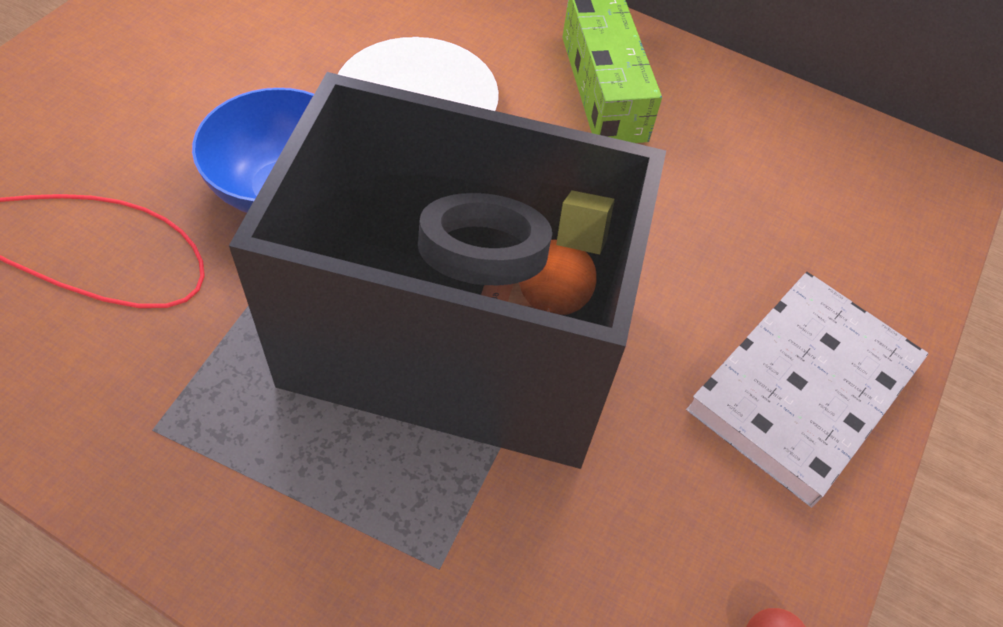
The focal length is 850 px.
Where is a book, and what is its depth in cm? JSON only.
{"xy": [807, 387], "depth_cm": 81.6}
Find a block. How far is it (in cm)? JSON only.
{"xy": [584, 222], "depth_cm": 71.4}
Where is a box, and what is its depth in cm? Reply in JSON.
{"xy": [611, 70], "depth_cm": 98.4}
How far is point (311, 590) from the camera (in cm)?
70.8
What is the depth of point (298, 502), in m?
0.749
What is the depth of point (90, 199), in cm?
91.7
